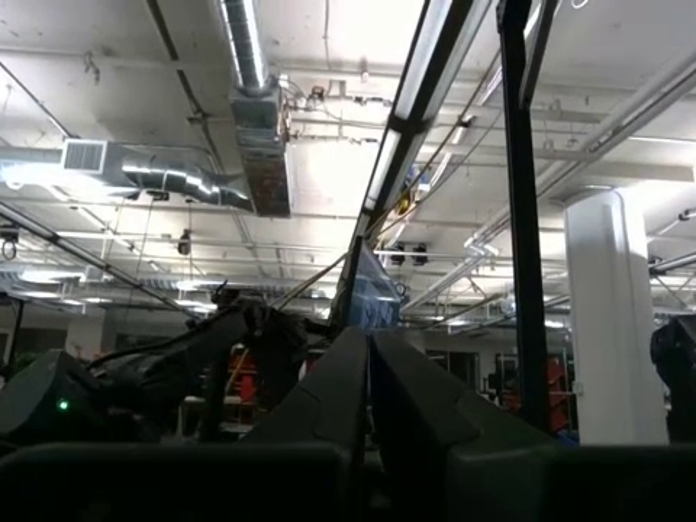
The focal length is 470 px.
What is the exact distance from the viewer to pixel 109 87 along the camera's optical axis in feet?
10.308

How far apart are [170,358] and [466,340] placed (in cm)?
544.5

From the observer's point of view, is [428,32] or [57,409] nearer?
[57,409]

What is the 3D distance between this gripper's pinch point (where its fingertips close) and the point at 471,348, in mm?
5726

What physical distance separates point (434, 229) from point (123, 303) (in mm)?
3759

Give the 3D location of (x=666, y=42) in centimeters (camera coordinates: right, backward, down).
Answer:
(169.8, -258.0, -116.4)

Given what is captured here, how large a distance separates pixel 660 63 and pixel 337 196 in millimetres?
2433

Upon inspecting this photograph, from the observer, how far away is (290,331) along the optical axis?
26.16 inches

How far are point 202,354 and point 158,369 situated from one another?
0.204 feet

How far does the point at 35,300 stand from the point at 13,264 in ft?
1.655

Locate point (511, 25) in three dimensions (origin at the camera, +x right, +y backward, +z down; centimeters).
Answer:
(29.1, -85.3, -42.1)

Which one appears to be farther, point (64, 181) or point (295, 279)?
point (295, 279)

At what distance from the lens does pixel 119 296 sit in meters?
5.578

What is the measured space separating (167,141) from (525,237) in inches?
138.63

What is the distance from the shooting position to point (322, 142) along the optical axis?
3.434 metres

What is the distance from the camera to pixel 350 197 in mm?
4209

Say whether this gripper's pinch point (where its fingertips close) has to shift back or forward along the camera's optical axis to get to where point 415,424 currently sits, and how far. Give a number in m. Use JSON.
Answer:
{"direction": "back", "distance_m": 0.041}

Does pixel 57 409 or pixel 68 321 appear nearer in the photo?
pixel 57 409

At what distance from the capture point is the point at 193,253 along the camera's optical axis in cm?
561.8

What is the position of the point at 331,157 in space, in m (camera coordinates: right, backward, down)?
(-0.130, -3.615, -0.792)

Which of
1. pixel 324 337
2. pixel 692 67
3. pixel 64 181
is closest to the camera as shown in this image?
pixel 324 337

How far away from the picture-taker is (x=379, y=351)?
9.1 cm

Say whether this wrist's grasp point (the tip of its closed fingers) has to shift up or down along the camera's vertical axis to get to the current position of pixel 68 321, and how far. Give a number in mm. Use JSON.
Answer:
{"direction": "down", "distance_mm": 703}

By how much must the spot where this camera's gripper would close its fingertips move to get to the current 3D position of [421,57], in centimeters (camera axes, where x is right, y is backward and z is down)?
(28.1, -175.0, -81.8)

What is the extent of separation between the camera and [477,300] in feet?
18.635

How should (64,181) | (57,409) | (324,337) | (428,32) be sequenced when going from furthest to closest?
(64,181) → (428,32) → (324,337) → (57,409)

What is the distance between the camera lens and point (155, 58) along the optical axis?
286.5 centimetres
